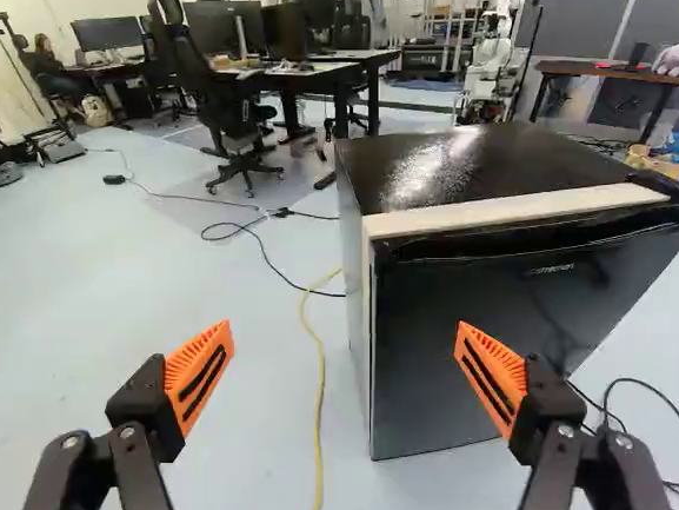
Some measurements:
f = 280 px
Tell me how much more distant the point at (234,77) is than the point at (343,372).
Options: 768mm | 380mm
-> 768mm
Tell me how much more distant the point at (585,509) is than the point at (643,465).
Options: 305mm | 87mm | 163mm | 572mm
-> 572mm
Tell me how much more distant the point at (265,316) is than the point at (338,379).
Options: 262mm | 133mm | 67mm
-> 262mm
